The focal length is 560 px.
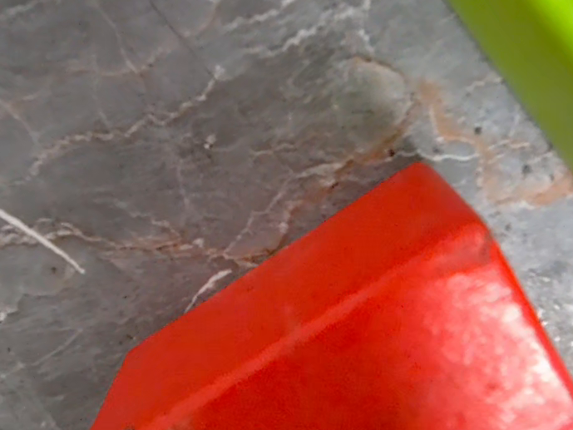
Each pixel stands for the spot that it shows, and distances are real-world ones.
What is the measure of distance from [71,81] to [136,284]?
0.033 m

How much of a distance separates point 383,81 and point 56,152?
0.171 feet

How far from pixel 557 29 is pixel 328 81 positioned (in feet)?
0.117

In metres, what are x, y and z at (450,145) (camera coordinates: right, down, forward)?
(0.025, -0.010, 0.088)

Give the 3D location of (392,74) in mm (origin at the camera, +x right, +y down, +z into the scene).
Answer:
(16, -20, 85)

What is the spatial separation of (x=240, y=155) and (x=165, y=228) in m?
0.017

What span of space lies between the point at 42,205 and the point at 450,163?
0.066 metres

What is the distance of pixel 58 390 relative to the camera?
0.100 metres

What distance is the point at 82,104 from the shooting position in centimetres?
8.5

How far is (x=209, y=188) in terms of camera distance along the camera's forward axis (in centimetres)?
8.9

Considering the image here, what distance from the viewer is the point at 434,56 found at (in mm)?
84

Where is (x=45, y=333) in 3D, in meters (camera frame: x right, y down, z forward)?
(-0.042, 0.019, 0.097)

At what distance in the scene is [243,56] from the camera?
0.275 feet

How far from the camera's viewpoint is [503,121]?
3.42 inches

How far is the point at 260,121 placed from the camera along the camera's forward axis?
0.284ft

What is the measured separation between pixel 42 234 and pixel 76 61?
0.027 m

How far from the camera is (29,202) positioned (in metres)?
0.090

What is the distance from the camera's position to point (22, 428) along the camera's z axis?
0.336 feet
